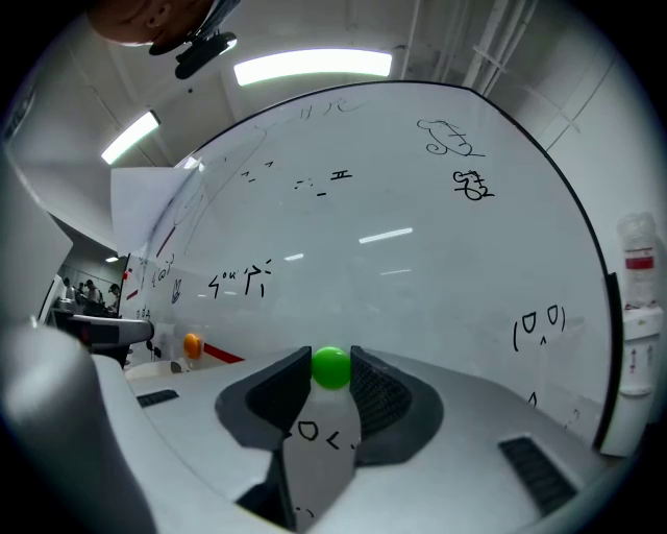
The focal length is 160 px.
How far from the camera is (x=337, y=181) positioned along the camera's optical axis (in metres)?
0.162

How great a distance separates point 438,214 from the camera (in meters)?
0.126

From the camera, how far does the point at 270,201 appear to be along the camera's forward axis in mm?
176

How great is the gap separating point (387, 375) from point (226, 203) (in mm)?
273

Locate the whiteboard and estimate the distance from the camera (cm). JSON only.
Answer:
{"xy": [439, 261], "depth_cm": 11.4}

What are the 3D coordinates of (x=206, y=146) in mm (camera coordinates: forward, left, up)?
(347, 405, 396)

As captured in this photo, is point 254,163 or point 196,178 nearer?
point 254,163

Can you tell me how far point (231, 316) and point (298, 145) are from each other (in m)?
0.253

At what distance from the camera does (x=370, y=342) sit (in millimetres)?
109

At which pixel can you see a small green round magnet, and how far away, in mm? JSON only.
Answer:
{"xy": [331, 368], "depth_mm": 103}

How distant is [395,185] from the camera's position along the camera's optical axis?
0.145m

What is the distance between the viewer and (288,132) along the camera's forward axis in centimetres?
22.7

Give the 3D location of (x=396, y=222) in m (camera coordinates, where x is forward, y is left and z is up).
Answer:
(0.133, -0.058, 0.042)

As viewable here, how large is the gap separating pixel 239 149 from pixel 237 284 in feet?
0.997

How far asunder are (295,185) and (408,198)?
0.423 ft

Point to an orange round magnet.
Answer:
(192,345)

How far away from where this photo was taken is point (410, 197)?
0.137 meters

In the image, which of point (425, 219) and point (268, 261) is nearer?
point (425, 219)

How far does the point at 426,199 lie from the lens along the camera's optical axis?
133mm

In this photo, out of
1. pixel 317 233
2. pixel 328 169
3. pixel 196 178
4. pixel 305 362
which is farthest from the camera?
pixel 196 178
